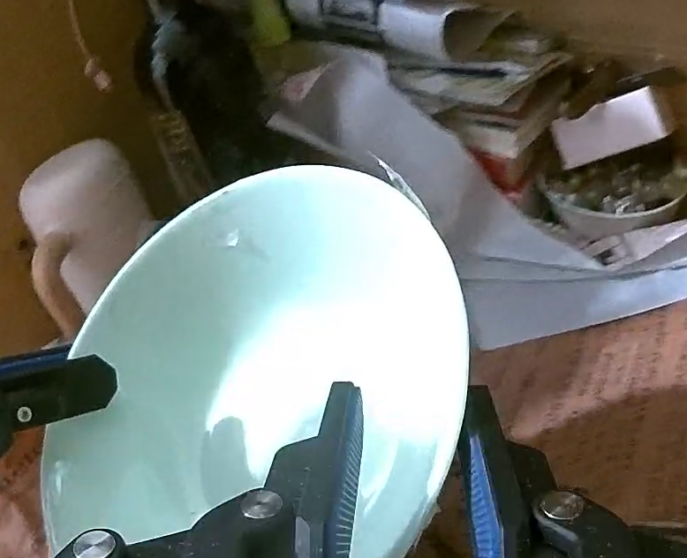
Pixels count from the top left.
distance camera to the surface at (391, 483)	13.9 cm
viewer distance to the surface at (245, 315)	19.2 cm
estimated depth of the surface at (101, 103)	36.4 cm
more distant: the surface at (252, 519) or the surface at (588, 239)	the surface at (588, 239)
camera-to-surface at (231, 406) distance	18.7 cm
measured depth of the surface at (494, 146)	32.5 cm
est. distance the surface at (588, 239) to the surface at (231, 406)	24.5 cm
